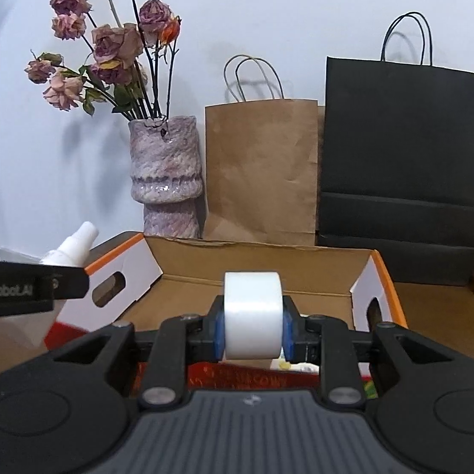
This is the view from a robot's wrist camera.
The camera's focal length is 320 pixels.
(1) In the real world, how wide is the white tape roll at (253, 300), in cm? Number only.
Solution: 2.3
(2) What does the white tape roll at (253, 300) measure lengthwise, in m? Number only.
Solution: 0.037
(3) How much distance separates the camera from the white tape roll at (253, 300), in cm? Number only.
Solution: 12.3
